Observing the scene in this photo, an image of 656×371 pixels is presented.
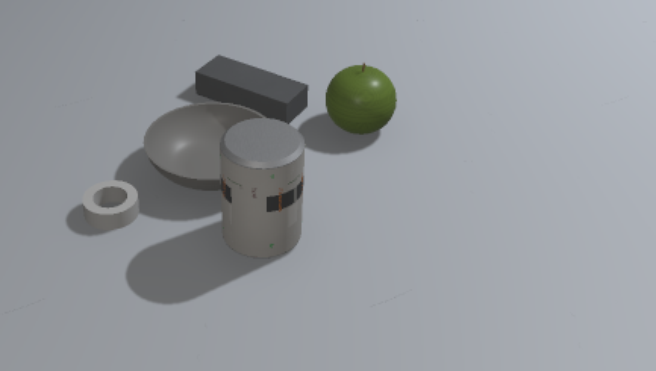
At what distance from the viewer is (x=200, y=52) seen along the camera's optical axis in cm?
110.9

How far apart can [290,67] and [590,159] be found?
37.0 cm

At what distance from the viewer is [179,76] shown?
3.483ft

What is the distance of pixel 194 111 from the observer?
37.35 inches

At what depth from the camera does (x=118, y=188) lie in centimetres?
86.3

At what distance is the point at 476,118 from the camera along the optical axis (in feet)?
3.349

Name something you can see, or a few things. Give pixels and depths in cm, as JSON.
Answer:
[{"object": "block", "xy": [252, 88], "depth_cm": 99.2}, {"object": "bowl", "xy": [193, 143], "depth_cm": 94.5}, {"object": "can", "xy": [261, 187], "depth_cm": 76.5}]

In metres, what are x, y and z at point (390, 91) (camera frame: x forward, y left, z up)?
(0.952, -0.066, 0.100)

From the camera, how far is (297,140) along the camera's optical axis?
78.1 cm

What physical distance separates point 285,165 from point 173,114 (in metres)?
0.224

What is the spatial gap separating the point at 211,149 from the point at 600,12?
625mm

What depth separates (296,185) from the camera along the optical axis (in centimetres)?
78.5

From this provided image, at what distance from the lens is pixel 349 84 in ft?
3.091

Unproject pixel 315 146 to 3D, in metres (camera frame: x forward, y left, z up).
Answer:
(0.964, 0.013, 0.043)

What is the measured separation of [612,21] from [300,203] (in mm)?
638
